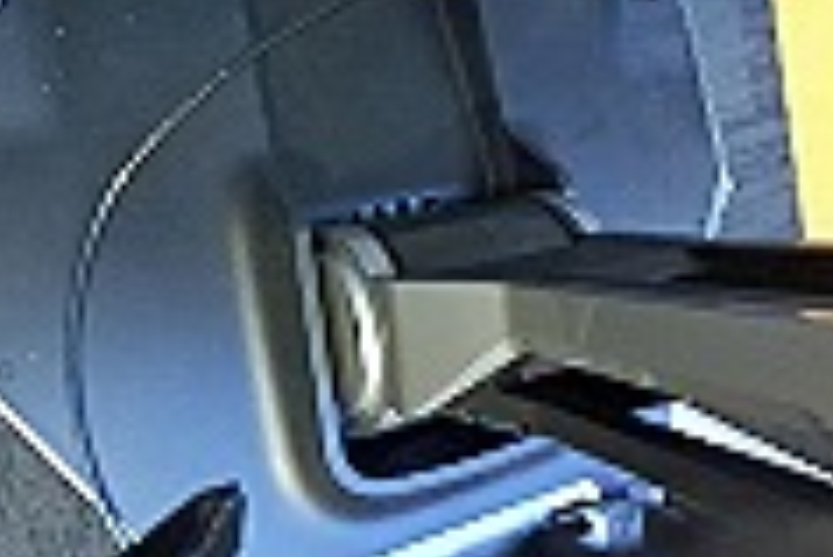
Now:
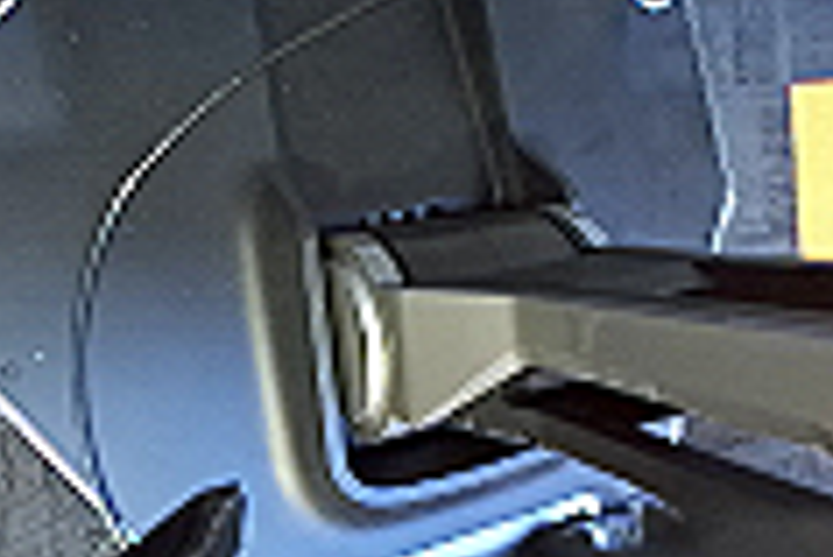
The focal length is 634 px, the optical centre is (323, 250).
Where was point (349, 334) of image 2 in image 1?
[342, 327]
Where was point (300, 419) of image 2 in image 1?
[294, 413]
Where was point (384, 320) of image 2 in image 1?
[377, 313]
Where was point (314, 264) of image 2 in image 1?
[307, 257]
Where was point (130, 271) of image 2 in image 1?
[123, 267]
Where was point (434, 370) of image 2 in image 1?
[426, 361]
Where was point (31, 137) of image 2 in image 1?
[20, 135]
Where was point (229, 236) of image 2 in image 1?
[222, 229]
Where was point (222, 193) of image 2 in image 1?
[213, 188]
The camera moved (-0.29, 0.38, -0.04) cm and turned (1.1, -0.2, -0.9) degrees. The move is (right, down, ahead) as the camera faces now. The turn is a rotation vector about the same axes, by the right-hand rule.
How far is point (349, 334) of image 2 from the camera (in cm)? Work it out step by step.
In image 1: (342, 327)
Lens distortion: small
Without the rotation = (342, 327) rotated by (-1.1, 0.2, 0.9) degrees = (343, 340)
Disparity in x = 343 - 349 = -6 px, too small to triangulate
Depth by eye ≈ 37.5 cm
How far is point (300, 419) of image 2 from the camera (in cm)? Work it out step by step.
In image 1: (294, 413)
Lens distortion: small
Without the rotation = (294, 413) rotated by (-1.1, 0.2, 0.9) degrees = (293, 426)
Disparity in x = 293 - 300 = -7 px, too small to triangulate
Depth by eye ≈ 39.9 cm
